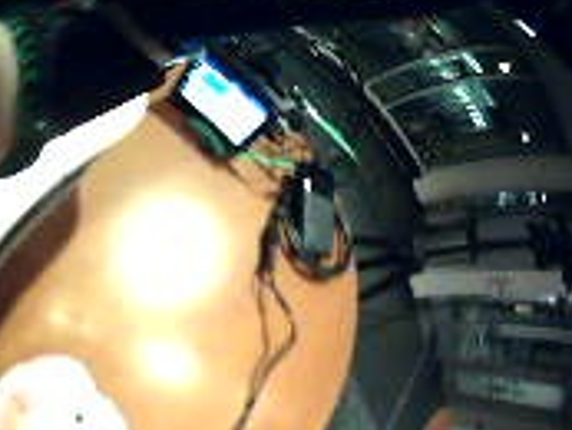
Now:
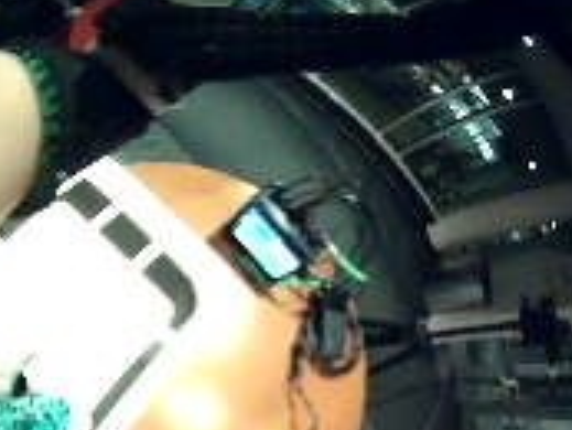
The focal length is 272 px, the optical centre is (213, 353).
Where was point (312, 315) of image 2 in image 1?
[287, 196]
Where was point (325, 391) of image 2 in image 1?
[305, 297]
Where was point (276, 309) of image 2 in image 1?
[241, 187]
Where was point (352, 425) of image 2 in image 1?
[343, 344]
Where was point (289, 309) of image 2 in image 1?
[258, 188]
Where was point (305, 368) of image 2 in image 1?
[279, 259]
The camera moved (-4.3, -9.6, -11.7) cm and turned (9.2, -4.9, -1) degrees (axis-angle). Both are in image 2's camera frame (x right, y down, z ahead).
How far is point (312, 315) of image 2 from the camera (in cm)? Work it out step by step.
In image 1: (287, 196)
Lens distortion: too large to triangulate
Depth by eye ≈ 47.7 cm
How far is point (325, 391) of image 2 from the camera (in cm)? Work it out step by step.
In image 1: (305, 297)
Lens distortion: too large to triangulate
Depth by eye ≈ 49.0 cm
